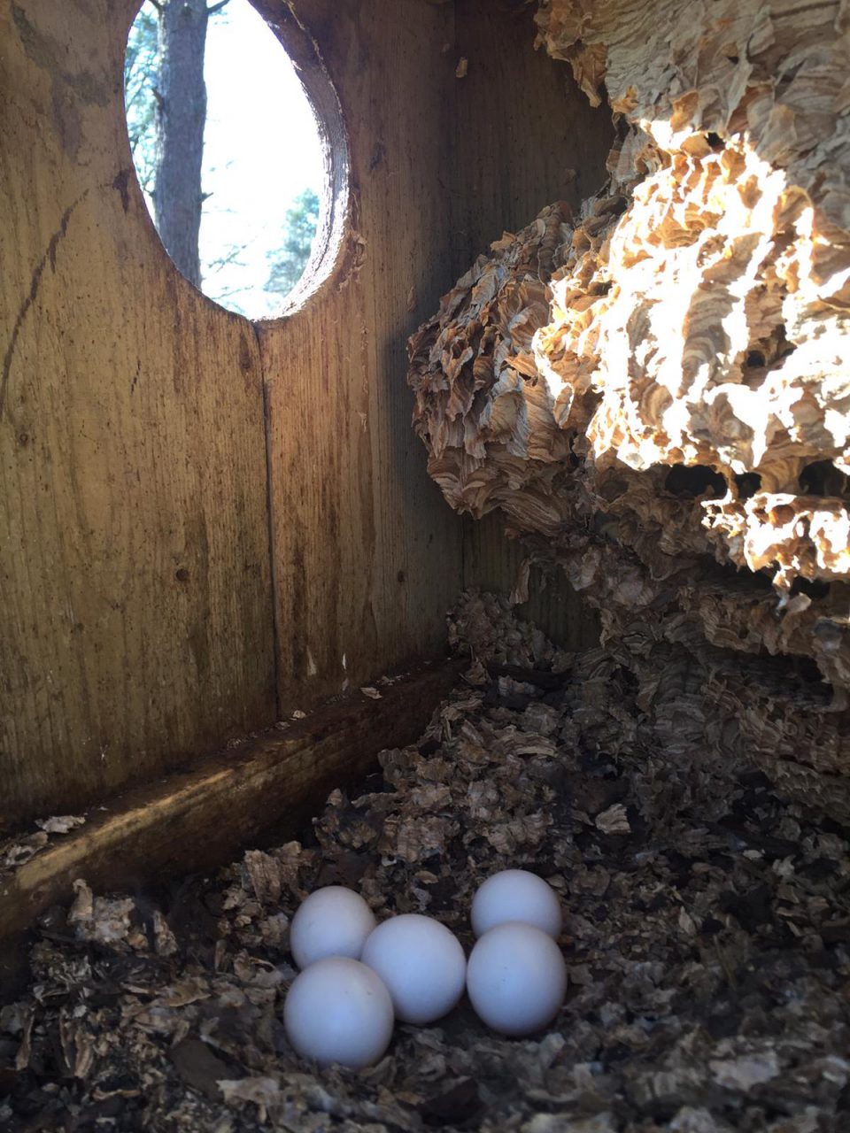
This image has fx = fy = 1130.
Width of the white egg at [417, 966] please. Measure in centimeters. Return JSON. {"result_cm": 4}
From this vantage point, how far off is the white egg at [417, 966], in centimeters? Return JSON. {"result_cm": 42}
